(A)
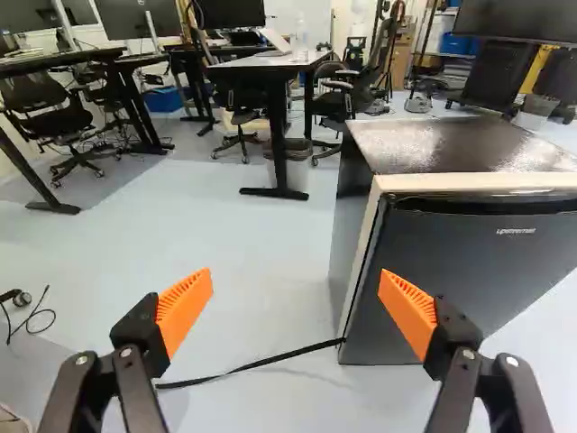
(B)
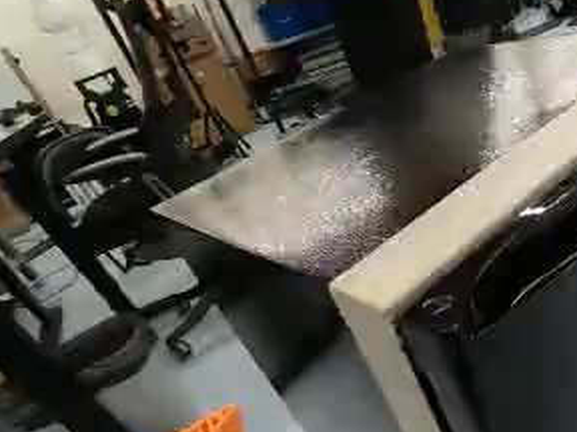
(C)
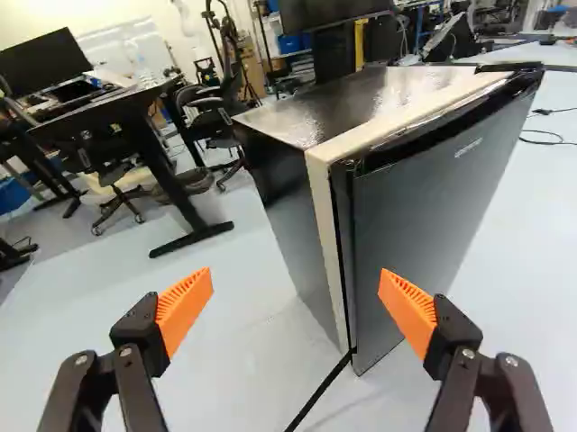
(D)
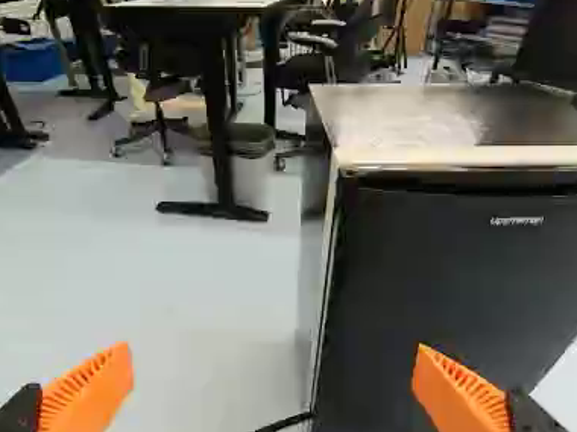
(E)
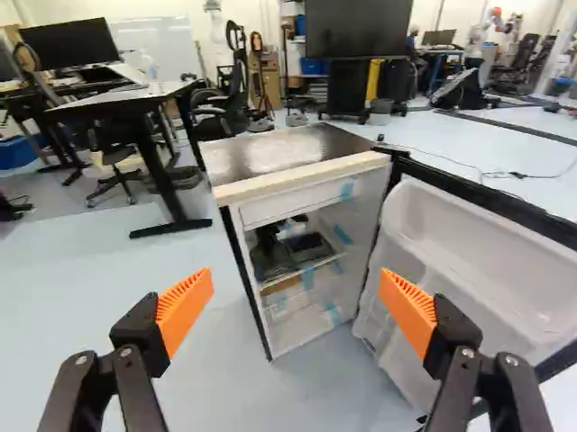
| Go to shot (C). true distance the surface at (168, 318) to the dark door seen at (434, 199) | 387 mm |
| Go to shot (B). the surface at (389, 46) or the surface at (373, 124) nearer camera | The surface at (373, 124) |
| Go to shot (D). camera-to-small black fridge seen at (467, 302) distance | 564 mm |
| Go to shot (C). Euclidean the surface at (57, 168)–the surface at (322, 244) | 3197 mm |
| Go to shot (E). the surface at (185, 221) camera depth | 1554 mm |
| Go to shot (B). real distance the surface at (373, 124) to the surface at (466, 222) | 265 mm |
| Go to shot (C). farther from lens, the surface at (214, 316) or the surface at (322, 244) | The surface at (214, 316) |
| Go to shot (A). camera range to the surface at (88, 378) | 92 mm |
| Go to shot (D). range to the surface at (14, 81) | 4133 mm |
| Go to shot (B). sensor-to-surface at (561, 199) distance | 222 mm |
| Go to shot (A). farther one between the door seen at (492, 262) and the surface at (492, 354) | The surface at (492, 354) |
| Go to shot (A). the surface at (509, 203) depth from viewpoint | 343 mm |
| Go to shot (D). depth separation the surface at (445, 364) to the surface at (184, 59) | 1964 mm |
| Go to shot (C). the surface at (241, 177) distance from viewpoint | 2016 mm |
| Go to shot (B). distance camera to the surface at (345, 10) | 4063 mm |
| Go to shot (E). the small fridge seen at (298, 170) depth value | 479 mm |
